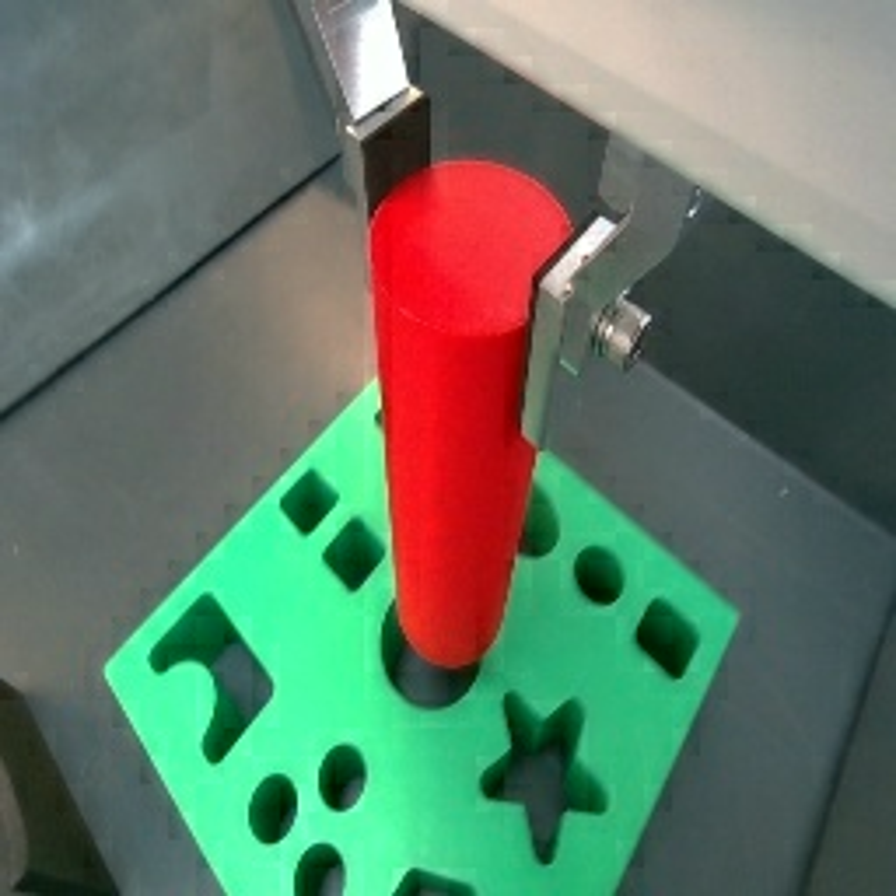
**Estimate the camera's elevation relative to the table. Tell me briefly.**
The camera is 0.310 m above the table.

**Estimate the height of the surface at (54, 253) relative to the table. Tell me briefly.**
The surface at (54, 253) is 0.045 m above the table.

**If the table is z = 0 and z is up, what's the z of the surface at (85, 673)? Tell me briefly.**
The surface at (85, 673) is 0.000 m above the table.

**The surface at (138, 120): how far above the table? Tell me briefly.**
Relative to the table, the height of the surface at (138, 120) is 0.073 m.

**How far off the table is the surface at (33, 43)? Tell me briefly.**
The surface at (33, 43) is 0.120 m above the table.

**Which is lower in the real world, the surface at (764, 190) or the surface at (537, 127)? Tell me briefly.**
The one that's lower is the surface at (537, 127).

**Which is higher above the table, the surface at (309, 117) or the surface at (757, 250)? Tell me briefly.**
Of the surface at (309, 117) and the surface at (757, 250), the surface at (757, 250) is higher.

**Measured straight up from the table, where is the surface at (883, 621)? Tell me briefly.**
Measured up from the table, the surface at (883, 621) is at 0.000 m.

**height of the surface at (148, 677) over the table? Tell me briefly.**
Measured up from the table, the surface at (148, 677) is at 0.049 m.

